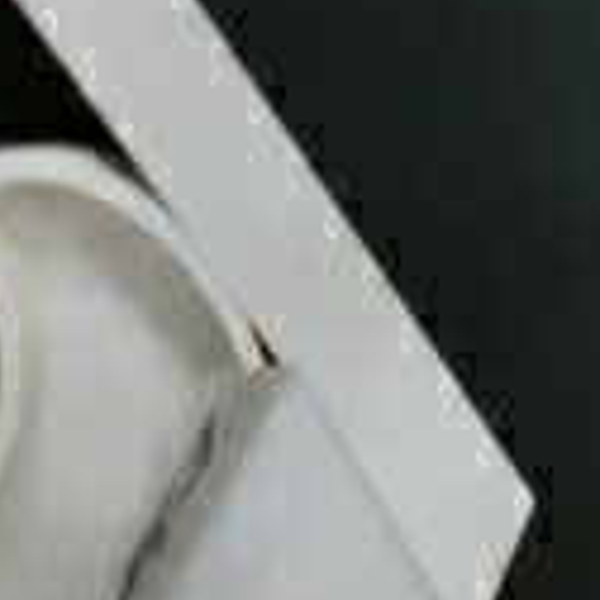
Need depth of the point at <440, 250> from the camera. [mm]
Roughly 175 mm
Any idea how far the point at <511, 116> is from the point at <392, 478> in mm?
Roughly 60 mm
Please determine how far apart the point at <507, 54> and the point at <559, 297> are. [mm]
Roughly 35 mm
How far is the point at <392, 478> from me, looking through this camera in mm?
Roughly 148 mm
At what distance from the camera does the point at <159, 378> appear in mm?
Roughly 163 mm
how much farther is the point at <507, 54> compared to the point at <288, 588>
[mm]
Roughly 88 mm
